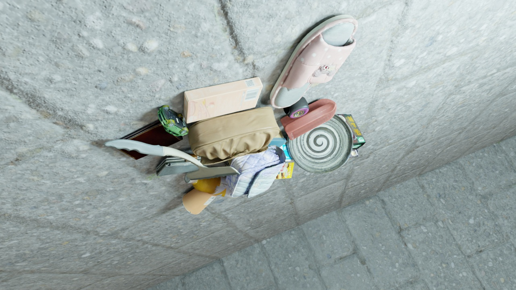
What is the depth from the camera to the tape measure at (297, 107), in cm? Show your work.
Opposite edges: (286, 115), (307, 102)
Physical size across the view ≈ 6.0 cm
Apparent size = √((307 - 286)² + (115 - 102)²) = 25 px
Focal length ≈ 370 px
Depth = focal length × physical size / apparent size = 370 × 6.0 / 25 = 88.8 cm
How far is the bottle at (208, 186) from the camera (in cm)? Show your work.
Opposite edges: (184, 179), (226, 186)
Physical size across the view ≈ 12.6 cm
Apparent size = √((226 - 184)² + (186 - 179)²) = 43 px
Depth = focal length × physical size / apparent size = 370 × 12.6 / 43 = 108.4 cm
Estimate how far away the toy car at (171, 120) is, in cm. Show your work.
Opposite edges: (163, 105), (182, 136)
Physical size across the view ≈ 7.3 cm
Apparent size = √((182 - 163)² + (136 - 105)²) = 36 px
Depth = focal length × physical size / apparent size = 370 × 7.3 / 36 = 75.0 cm
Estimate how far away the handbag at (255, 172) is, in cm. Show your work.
Opposite edges: (225, 181), (285, 162)
Physical size across the view ≈ 16.9 cm
Apparent size = √((285 - 225)² + (181 - 162)²) = 63 px
Depth = focal length × physical size / apparent size = 370 × 16.9 / 63 = 99.3 cm
